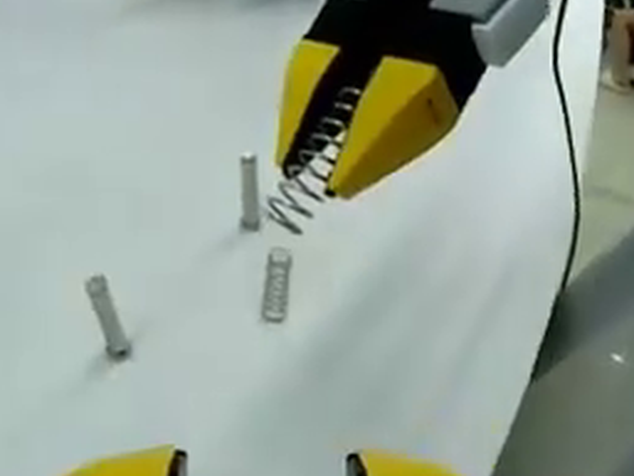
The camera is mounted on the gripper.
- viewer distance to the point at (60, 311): 29.8 cm.
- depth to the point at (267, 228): 37.1 cm.
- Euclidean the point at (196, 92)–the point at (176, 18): 28.6 cm.
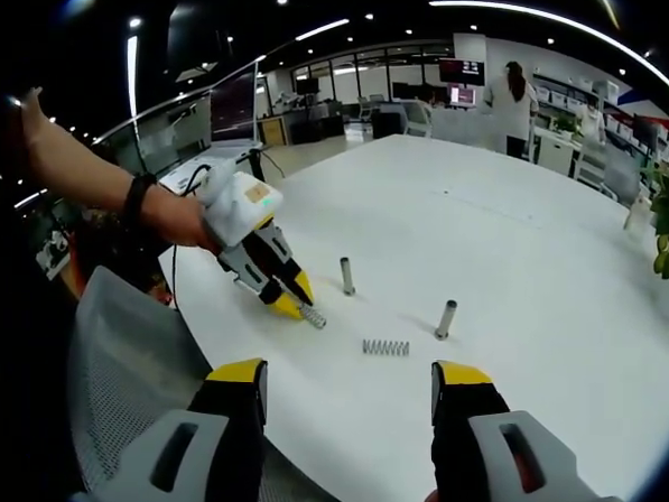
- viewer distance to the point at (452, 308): 21.0 cm.
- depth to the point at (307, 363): 24.8 cm.
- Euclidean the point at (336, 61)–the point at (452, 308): 652.7 cm.
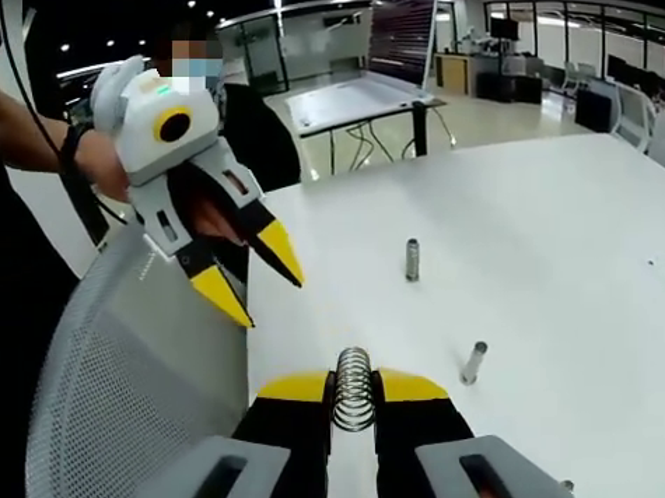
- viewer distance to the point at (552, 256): 32.6 cm.
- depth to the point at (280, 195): 59.2 cm.
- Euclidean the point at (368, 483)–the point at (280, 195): 52.4 cm.
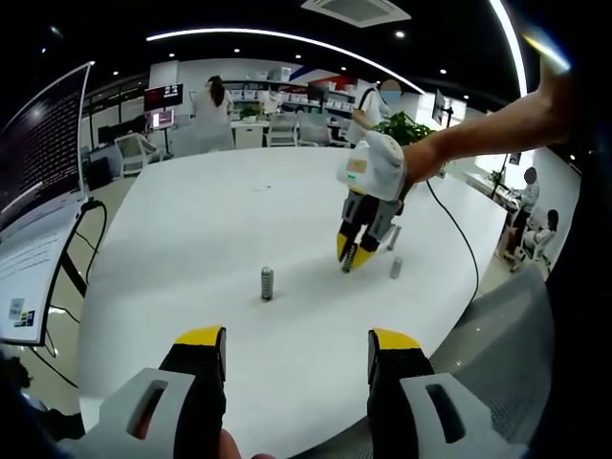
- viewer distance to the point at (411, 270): 36.1 cm.
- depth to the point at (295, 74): 445.2 cm.
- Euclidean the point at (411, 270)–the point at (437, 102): 207.0 cm.
